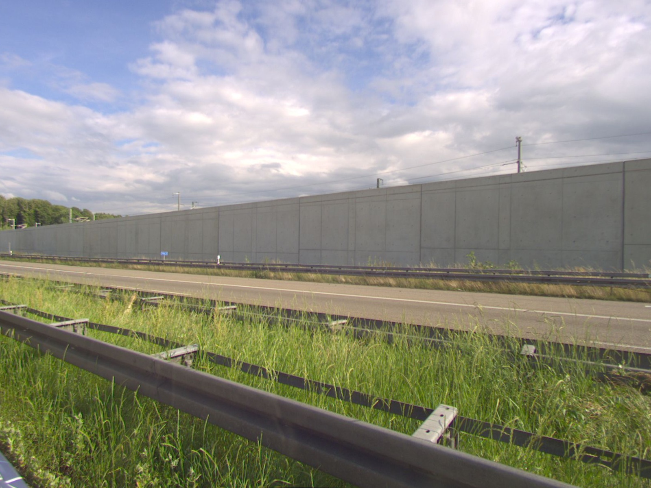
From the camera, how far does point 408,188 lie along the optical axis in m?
26.3

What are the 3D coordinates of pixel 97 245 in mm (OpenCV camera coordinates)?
(-30428, 224, 52587)

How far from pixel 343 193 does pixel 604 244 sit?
1546 cm

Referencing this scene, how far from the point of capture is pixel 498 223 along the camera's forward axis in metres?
23.1

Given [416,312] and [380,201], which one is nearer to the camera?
[416,312]

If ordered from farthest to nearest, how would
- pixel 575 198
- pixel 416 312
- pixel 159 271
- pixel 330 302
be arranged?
1. pixel 159 271
2. pixel 575 198
3. pixel 330 302
4. pixel 416 312

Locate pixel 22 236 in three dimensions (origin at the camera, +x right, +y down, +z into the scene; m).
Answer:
(-55.32, -1.31, 71.10)

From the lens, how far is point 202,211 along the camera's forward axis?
3911cm

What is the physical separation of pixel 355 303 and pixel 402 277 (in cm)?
754

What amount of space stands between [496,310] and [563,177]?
13.3m

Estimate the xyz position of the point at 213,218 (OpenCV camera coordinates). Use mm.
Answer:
(-10701, -2322, 38124)

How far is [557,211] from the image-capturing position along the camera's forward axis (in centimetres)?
2144

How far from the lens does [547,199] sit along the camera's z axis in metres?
21.7

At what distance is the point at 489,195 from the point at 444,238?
11.3 ft

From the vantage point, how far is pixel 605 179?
800 inches

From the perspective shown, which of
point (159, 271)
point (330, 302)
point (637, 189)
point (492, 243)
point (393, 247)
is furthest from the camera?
point (159, 271)

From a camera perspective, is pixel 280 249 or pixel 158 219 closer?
pixel 280 249

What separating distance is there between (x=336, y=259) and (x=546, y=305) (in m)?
17.8

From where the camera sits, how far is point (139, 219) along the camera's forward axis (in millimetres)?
46330

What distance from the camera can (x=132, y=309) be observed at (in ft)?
22.7

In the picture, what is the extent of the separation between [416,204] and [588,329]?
700 inches

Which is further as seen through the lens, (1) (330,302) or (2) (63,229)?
(2) (63,229)

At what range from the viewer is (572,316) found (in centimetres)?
1044
